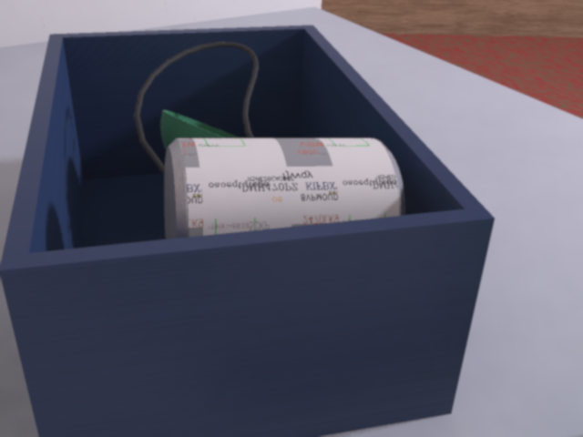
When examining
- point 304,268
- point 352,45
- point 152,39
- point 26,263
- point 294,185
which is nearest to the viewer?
point 26,263

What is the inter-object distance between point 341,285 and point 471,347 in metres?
0.145

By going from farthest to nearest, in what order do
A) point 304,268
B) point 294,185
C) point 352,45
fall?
point 352,45, point 294,185, point 304,268

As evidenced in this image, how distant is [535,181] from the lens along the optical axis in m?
0.578

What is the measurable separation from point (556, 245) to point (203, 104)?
11.43 inches

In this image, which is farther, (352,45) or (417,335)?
(352,45)

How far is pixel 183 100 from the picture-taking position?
1.753 feet

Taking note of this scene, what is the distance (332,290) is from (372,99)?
0.156 meters

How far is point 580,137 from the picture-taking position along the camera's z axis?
0.660 meters

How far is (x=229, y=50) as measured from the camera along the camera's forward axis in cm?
52.2

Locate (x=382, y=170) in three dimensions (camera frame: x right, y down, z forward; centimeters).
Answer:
(4.4, -2.3, 32.4)

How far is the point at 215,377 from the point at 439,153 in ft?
1.266

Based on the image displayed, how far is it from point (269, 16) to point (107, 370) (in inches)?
31.75

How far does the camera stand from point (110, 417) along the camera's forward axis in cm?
29.7

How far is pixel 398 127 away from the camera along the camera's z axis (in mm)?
370

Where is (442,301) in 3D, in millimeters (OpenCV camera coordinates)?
(69, 38, 308)

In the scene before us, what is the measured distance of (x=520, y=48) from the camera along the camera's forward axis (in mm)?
3575

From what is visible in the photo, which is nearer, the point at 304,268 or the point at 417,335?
the point at 304,268

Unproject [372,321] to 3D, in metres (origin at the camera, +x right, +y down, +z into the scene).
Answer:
(0.036, 0.047, 0.304)

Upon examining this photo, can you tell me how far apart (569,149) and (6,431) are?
53.2cm

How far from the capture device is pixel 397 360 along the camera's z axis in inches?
12.65

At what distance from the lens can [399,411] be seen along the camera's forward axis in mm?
341

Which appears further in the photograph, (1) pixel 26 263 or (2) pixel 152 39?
(2) pixel 152 39
